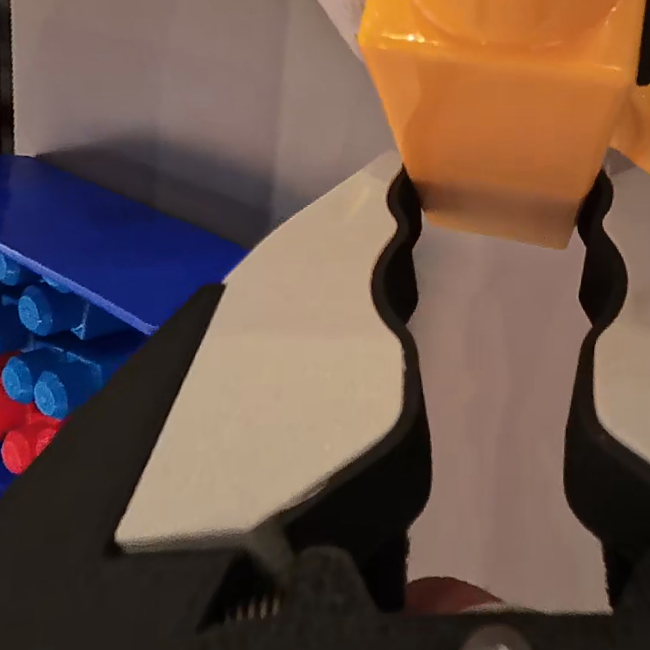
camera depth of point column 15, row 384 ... 0.424 m
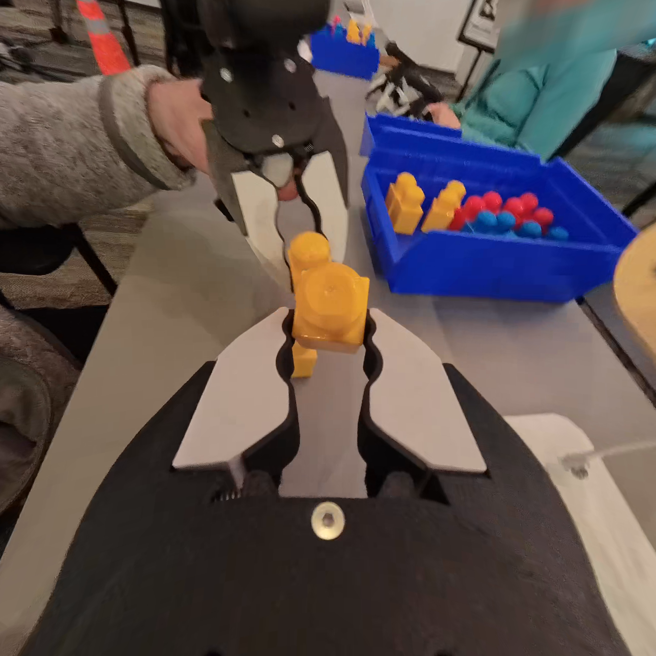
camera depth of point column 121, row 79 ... 0.209 m
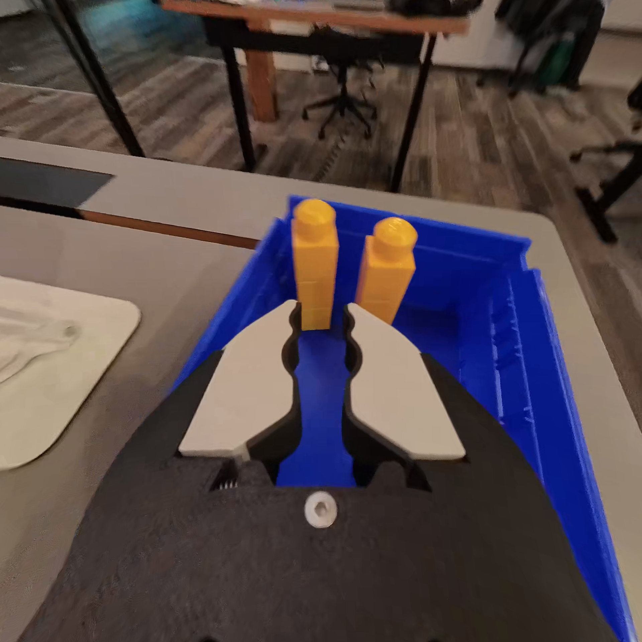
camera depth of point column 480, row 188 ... 1.885 m
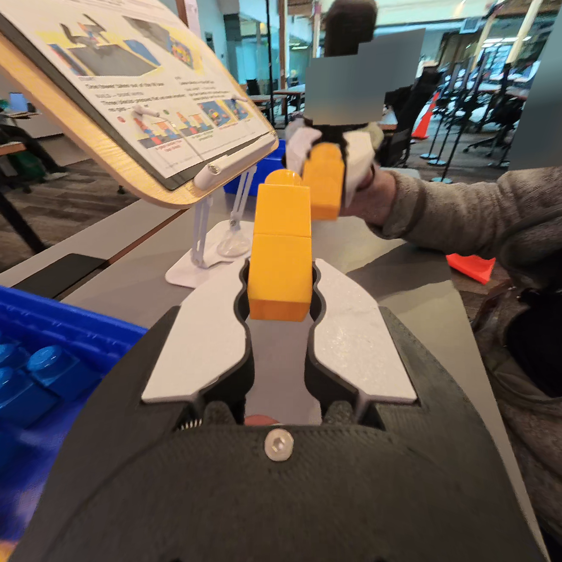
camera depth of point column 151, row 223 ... 0.554 m
